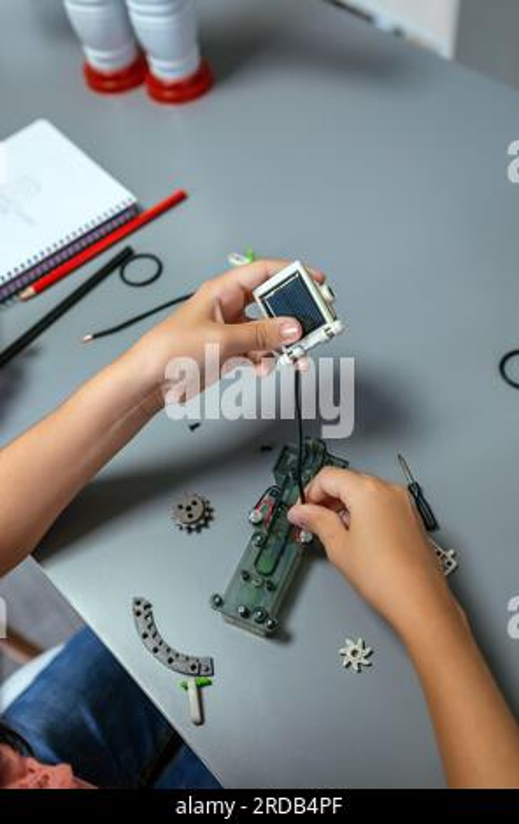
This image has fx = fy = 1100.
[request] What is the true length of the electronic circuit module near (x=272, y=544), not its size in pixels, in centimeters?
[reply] 13.5 cm
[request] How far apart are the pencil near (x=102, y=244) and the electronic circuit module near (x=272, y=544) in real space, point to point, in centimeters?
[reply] 31.3 cm
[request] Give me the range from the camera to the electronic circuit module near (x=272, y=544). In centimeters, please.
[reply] 74.9 cm
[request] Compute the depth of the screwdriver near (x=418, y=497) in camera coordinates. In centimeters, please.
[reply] 75.8 cm
